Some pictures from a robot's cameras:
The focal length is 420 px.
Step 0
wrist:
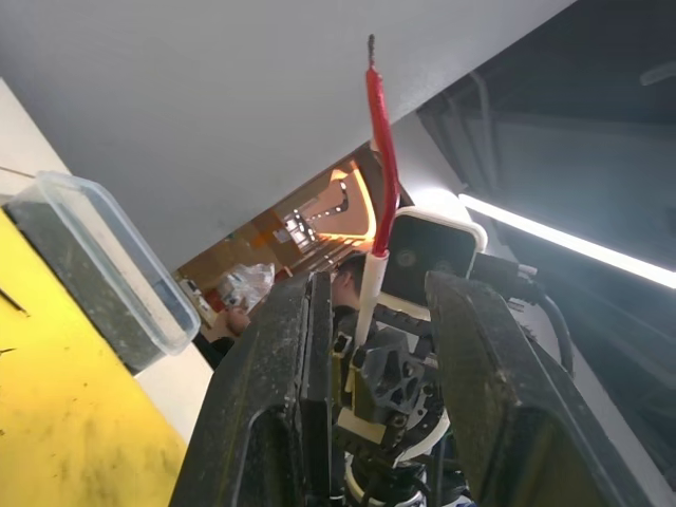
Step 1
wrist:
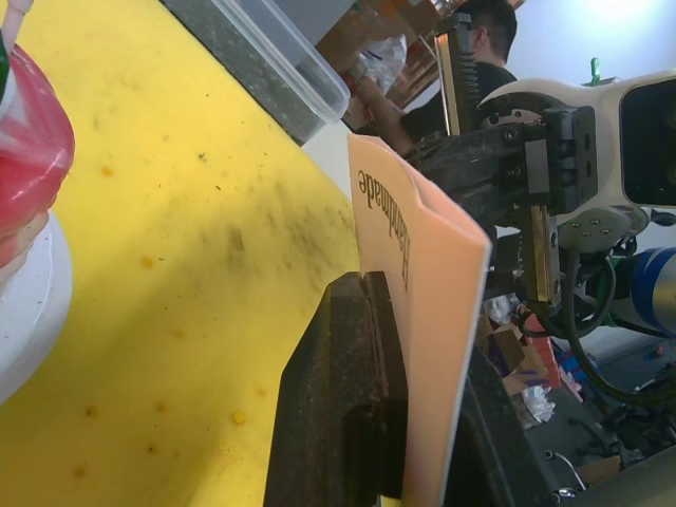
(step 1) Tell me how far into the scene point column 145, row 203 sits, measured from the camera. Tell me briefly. Approximately 0.204 m.
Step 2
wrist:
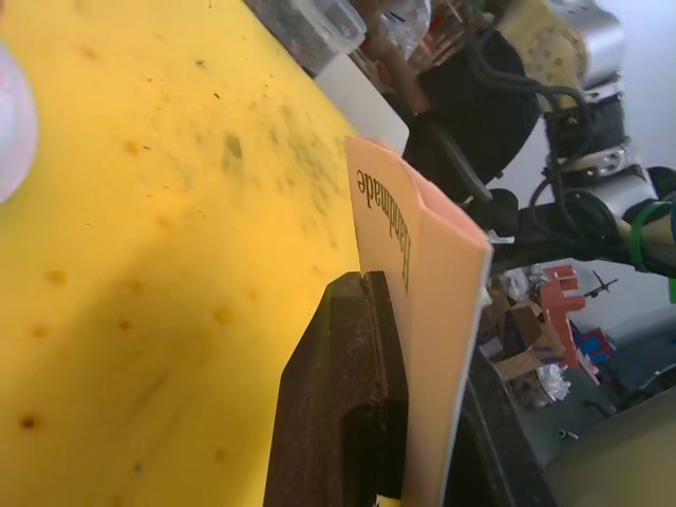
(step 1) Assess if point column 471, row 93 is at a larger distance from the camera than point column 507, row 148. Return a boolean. true
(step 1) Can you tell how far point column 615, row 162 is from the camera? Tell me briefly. Somewhere near 0.150 m.
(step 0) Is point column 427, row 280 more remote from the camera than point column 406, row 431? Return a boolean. false
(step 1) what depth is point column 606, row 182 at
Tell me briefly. Depth: 0.155 m.
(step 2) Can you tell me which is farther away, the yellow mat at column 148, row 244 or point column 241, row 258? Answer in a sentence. Point column 241, row 258 is farther.
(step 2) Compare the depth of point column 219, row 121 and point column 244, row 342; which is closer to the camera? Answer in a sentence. Point column 244, row 342 is the nearer one.
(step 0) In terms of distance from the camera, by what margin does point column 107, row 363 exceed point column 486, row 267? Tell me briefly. Around 0.159 m, I think.
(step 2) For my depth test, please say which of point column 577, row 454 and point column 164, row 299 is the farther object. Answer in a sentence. I'd go with point column 577, row 454.
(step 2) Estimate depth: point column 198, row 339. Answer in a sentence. The depth is 0.150 m.
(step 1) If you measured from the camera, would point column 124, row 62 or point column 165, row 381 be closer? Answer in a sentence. The closer one is point column 165, row 381.
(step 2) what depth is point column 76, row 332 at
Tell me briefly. 0.121 m or so.
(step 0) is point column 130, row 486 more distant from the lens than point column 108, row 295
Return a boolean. false
